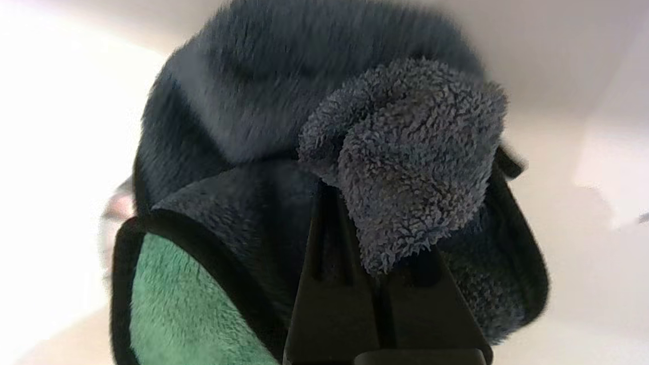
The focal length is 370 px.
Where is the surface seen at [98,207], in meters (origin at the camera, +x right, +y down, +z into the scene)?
(-0.105, 0.012, 0.171)

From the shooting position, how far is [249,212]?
123mm

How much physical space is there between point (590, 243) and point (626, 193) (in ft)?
0.079

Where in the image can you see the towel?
(316, 111)

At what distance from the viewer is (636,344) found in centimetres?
14.6

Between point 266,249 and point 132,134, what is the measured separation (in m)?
0.091

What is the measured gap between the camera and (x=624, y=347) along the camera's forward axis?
14.7 cm

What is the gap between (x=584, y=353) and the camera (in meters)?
0.152

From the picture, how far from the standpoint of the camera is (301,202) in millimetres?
127

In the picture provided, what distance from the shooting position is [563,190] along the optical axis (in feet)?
0.489

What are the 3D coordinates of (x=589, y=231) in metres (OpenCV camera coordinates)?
(0.108, 0.020, 0.148)

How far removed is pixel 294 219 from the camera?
12.7 centimetres

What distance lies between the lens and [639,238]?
144 millimetres

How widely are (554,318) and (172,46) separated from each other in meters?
0.201

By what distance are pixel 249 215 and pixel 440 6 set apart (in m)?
0.097
